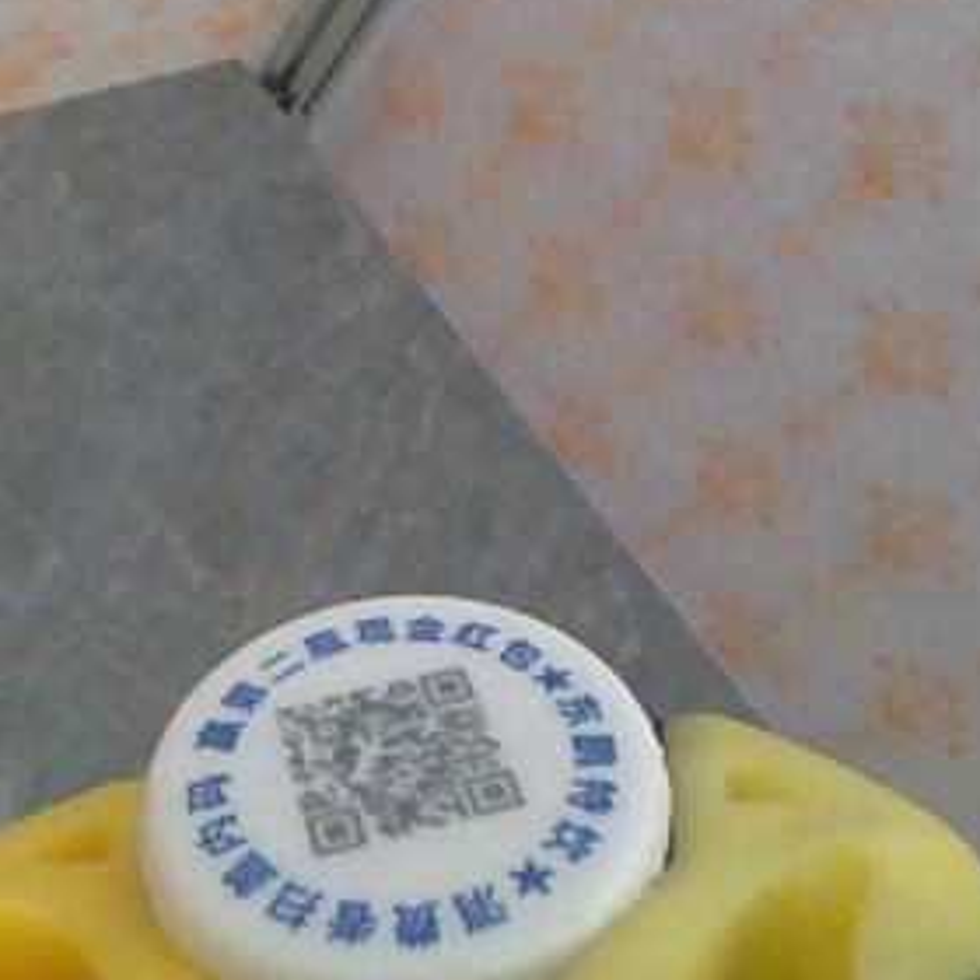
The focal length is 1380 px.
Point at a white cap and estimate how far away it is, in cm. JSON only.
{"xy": [407, 799], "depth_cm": 7.4}
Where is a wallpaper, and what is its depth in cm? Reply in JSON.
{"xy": [929, 117], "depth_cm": 60.1}
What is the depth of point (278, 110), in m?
0.78
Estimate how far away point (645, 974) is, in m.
0.06
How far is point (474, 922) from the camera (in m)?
0.07
